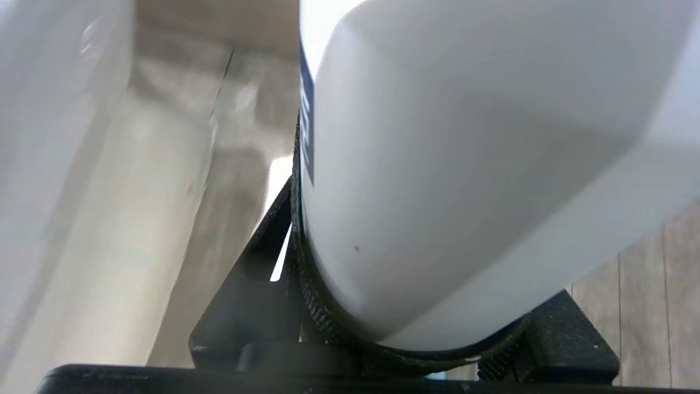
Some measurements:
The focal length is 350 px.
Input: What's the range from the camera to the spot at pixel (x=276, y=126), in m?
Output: 0.582 m
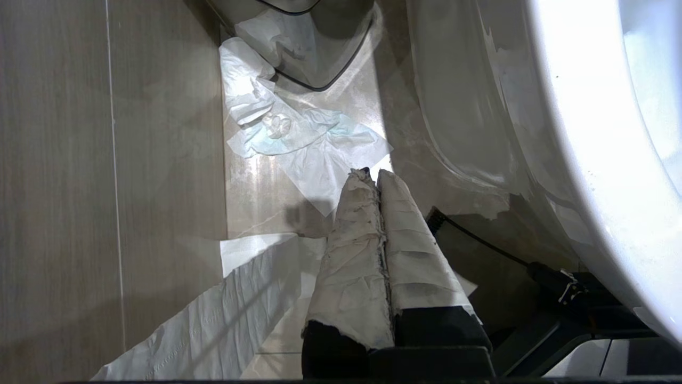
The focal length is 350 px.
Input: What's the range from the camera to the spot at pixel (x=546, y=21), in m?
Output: 0.174 m
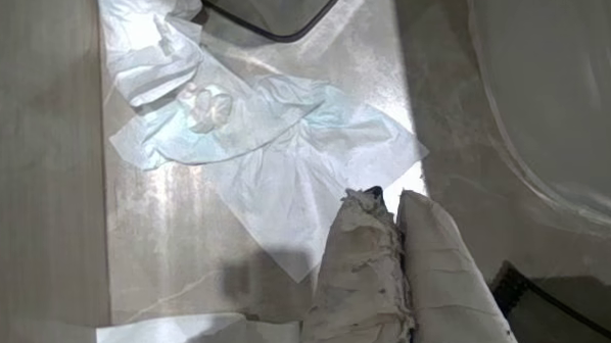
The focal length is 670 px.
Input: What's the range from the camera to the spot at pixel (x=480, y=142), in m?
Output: 0.606 m
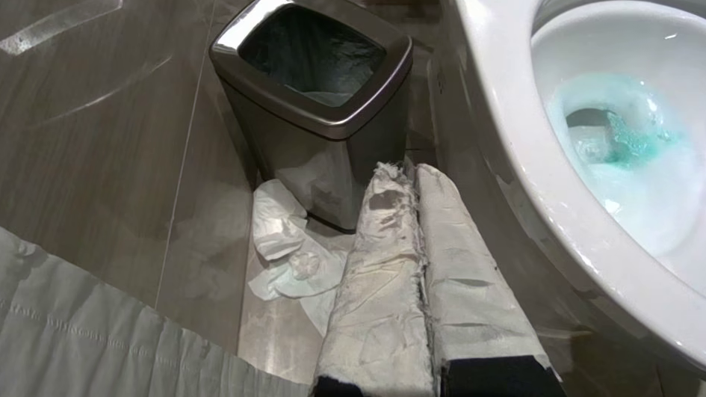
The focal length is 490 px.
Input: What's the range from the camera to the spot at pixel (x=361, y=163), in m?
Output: 0.636 m
